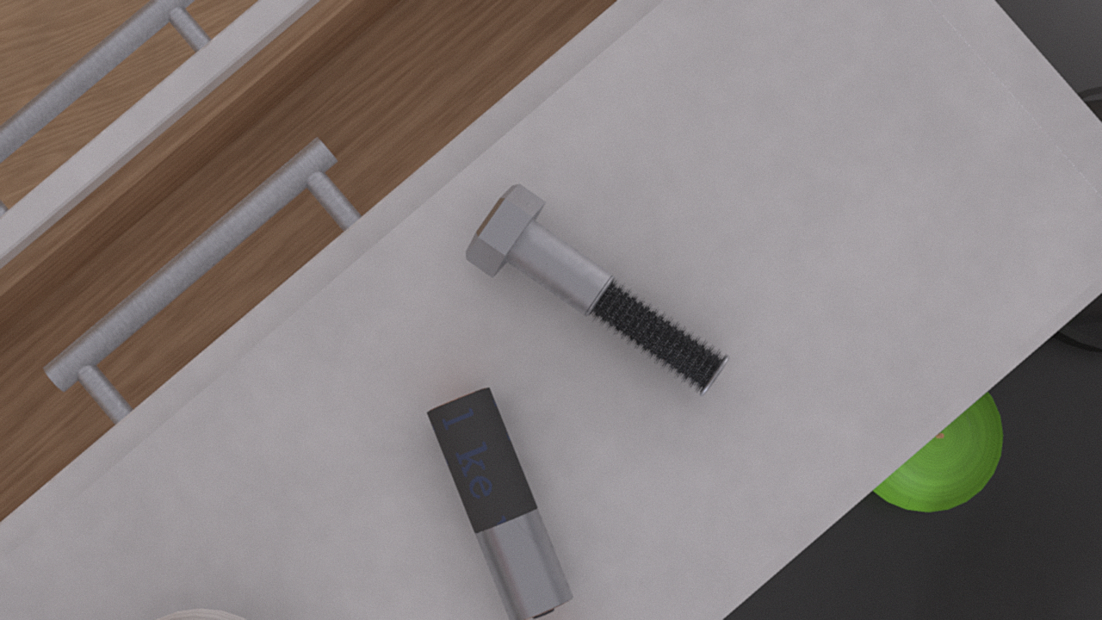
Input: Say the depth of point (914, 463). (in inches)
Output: Approximately 42.4 in.
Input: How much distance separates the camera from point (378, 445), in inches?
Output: Approximately 26.6 in.
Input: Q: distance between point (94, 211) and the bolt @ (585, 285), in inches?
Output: Approximately 9.2 in.
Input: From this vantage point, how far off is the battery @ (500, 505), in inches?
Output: Approximately 25.8 in.
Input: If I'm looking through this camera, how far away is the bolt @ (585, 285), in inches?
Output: Approximately 26.0 in.
